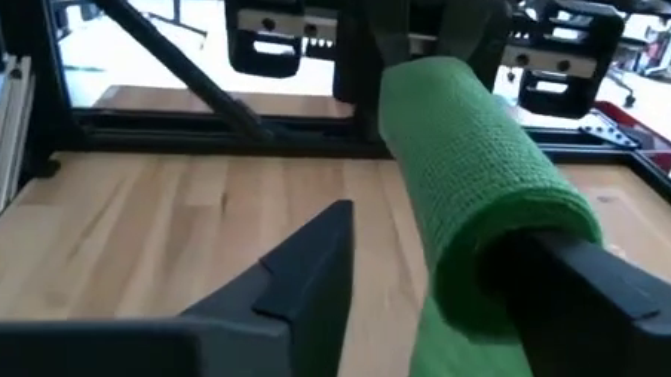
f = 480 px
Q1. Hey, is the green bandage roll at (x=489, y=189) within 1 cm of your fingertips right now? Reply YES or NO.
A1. NO

